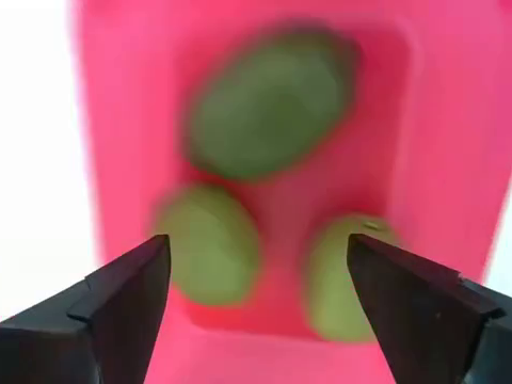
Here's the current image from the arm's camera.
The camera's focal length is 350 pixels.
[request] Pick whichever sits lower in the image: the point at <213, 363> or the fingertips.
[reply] the point at <213, 363>
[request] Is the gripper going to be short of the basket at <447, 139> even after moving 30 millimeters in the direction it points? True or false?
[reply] true
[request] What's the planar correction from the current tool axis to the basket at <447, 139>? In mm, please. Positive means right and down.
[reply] [+90, -26]
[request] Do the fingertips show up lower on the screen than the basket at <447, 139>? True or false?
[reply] true
